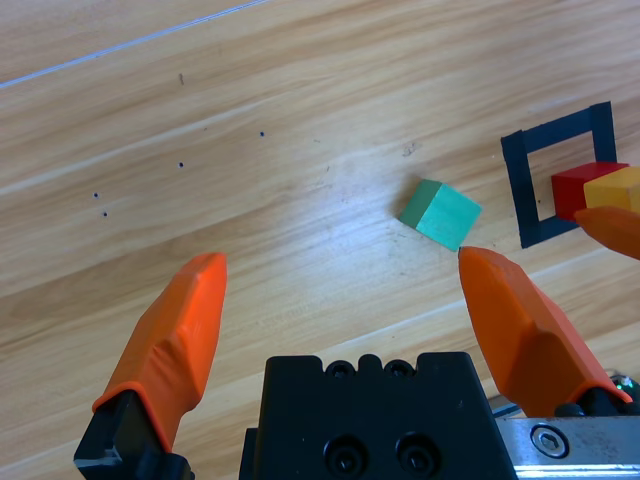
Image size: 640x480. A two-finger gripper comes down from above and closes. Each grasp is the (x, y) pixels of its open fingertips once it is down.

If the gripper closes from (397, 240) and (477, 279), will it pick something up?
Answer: No

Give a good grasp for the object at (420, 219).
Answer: [[387, 190], [475, 235]]

